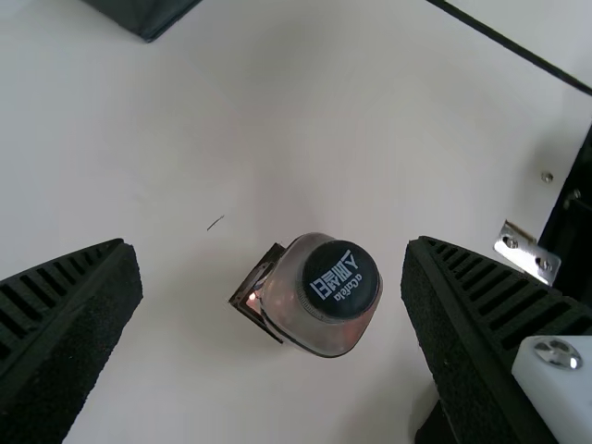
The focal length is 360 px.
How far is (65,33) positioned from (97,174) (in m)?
0.17

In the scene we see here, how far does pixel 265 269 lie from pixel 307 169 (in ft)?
0.36

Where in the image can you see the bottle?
[324, 292]

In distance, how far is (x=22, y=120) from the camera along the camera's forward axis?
348 millimetres

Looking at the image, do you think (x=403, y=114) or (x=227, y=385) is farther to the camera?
(x=403, y=114)

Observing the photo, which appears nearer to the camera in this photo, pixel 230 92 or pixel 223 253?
pixel 223 253

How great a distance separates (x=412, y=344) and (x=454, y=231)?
0.400 feet

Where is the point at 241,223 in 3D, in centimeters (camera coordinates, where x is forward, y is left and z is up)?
(34.4, 5.2, -0.7)

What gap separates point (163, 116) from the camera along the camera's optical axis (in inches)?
14.49

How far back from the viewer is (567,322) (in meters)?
0.07

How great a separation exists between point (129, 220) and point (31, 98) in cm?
16.5

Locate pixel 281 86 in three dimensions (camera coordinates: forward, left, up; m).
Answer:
(0.395, 0.016, 0.142)

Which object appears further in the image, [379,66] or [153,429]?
[379,66]

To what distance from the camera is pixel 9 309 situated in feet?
0.26

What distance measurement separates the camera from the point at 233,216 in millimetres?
345

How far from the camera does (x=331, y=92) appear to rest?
1.314ft

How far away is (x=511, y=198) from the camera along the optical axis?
387mm

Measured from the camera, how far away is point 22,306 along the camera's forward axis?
8.4 centimetres
